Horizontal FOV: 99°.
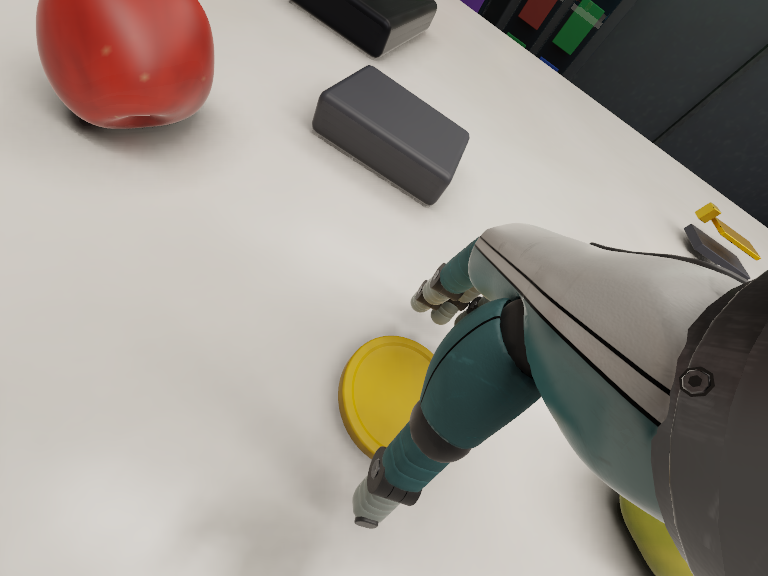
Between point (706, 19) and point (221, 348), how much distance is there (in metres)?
4.651

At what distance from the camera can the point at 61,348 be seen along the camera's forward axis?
0.475 ft

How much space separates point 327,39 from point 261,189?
32.6 cm

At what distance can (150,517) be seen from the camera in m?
0.128

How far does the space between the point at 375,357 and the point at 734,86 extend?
4822 millimetres

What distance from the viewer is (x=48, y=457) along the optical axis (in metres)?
0.125

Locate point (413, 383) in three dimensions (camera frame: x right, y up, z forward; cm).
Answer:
(1.8, -5.9, 20.2)

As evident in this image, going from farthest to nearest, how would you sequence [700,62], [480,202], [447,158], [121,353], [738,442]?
[700,62], [480,202], [447,158], [121,353], [738,442]

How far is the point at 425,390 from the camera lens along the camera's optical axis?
0.104 meters

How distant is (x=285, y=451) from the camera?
0.160 m

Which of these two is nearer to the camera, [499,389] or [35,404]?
[499,389]

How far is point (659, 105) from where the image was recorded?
3.383 metres

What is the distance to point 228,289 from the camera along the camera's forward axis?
0.192 metres

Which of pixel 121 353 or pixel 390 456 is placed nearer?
pixel 390 456

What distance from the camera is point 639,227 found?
22.35 inches

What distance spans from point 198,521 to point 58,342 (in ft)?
0.325

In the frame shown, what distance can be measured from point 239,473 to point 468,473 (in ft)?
0.413

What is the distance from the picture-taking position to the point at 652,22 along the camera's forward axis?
3.014m

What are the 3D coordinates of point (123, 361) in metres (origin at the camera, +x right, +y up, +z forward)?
(-0.120, -0.034, 0.152)

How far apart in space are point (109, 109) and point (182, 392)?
0.535ft

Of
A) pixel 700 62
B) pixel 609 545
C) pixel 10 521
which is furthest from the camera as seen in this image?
pixel 700 62

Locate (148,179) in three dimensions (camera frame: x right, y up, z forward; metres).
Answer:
(-0.150, 0.069, 0.210)

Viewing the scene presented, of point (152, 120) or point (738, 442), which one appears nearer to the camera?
point (738, 442)
